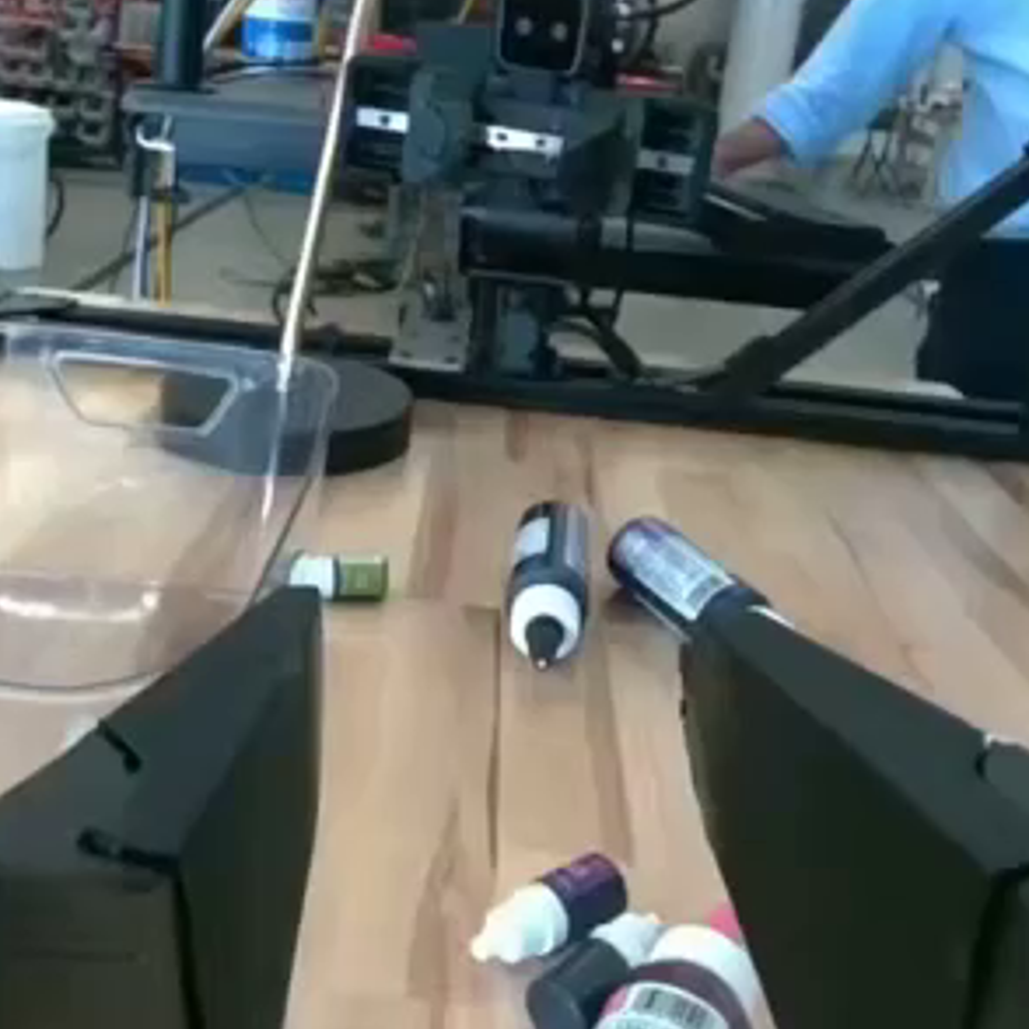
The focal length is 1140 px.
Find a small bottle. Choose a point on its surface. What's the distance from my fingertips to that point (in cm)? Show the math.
Where the fingertips would meet: pixel (517, 643), depth: about 11.0 cm
Small bottle: pixel (568, 901), depth: about 31.1 cm
Forward = object depth - fingertip depth = 31.1 - 11.0 = 20.1 cm
Right of the fingertips: about 3.3 cm
Down from the fingertips: about 10.6 cm
Total distance = sqrt(forward^2 + right^2 + down^2) = sqrt(20.1^2 + 3.3^2 + 10.6^2) = 23.0 cm
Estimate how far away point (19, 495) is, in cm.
48.5
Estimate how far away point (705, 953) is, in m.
0.267
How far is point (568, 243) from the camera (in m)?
0.777
